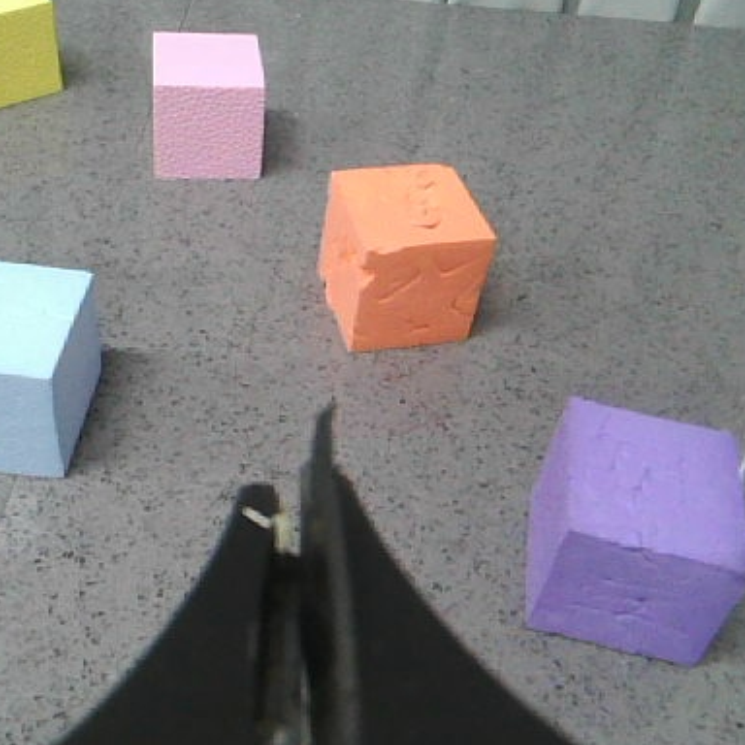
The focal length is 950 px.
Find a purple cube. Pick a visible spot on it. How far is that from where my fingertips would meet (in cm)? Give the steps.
Where the fingertips would meet: pixel (304, 554), depth ≈ 11.7 cm
Purple cube: pixel (641, 551), depth ≈ 30.2 cm
Forward = object depth − fingertip depth = 30.2 − 11.7 = 18.5 cm
Right of the fingertips ≈ 11.1 cm
Down from the fingertips ≈ 5.0 cm
Straight-line distance = √(forward² + right² + down²) = √(18.5² + 11.1² + 5.0²) = 22.1 cm
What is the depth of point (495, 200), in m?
0.544
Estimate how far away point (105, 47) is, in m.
0.654
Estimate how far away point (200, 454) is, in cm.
39.3
